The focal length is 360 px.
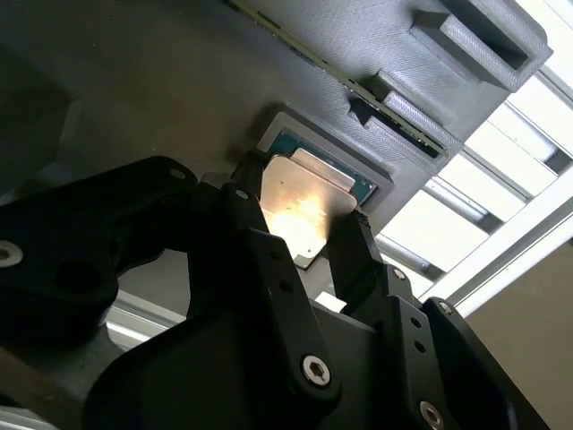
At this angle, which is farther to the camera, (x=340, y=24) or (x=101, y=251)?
(x=340, y=24)

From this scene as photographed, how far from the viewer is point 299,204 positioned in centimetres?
14.6

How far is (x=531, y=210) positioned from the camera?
0.176 m

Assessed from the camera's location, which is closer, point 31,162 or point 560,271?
point 31,162

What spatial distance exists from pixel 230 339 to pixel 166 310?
15.0 centimetres

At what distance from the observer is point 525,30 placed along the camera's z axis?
107 millimetres

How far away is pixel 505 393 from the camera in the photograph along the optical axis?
0.086 meters

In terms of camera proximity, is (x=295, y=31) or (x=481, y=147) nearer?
(x=295, y=31)

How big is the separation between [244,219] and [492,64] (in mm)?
92

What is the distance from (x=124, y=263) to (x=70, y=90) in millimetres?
86

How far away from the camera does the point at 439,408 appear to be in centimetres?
7.0

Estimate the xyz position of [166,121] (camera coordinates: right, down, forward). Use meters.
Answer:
(-0.048, -0.038, 0.143)

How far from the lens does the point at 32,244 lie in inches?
2.51

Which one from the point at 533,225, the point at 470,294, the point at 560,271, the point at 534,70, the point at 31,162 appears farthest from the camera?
the point at 560,271

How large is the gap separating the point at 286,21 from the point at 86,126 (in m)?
0.090

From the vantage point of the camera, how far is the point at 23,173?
0.132 m

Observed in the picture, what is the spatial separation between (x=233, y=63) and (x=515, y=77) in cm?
9.6

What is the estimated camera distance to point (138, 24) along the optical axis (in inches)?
4.92

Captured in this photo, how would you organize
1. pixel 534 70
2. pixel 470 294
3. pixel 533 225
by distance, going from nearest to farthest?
pixel 534 70 → pixel 533 225 → pixel 470 294

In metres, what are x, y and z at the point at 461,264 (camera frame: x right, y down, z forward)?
(0.097, 0.028, 0.194)

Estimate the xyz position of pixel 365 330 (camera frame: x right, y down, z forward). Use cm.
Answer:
(2.1, 3.0, 9.2)

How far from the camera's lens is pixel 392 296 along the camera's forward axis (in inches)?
4.25

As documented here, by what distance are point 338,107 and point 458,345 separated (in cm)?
9.4
